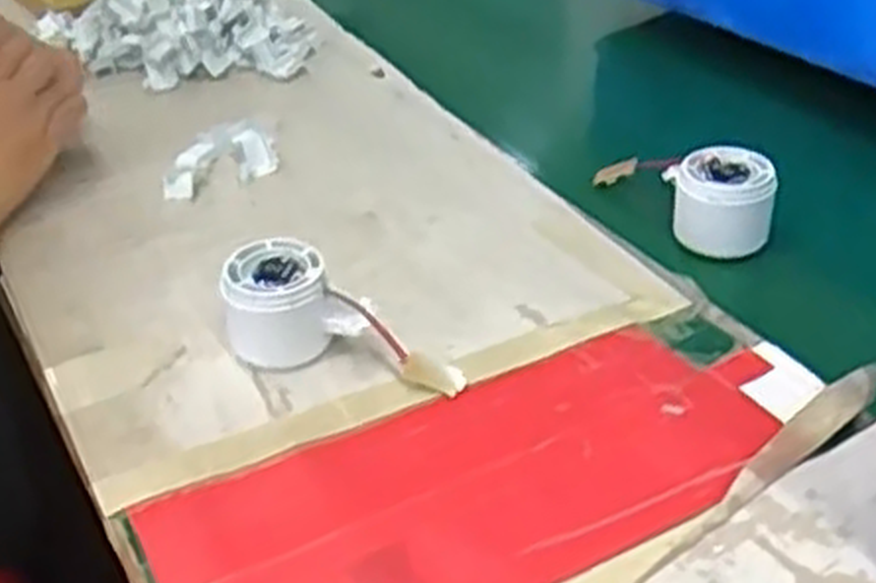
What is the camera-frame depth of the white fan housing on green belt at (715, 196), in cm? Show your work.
Opposite edges: (721, 145), (721, 261)
Real span across the line of sight ≈ 7.3 cm
Span in pixels = 261 - 145 = 116 px
Focal length ≈ 1120 px
Distance from the camera = focal length * real span / span in pixels = 1120 * 7.3 / 116 = 70.5 cm
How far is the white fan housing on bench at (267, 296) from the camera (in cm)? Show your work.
Opposite edges: (274, 238), (274, 371)
Real span across the line of sight ≈ 7.4 cm
Span in pixels = 371 - 238 = 133 px
Distance from the camera = focal length * real span / span in pixels = 1120 * 7.4 / 133 = 62.3 cm
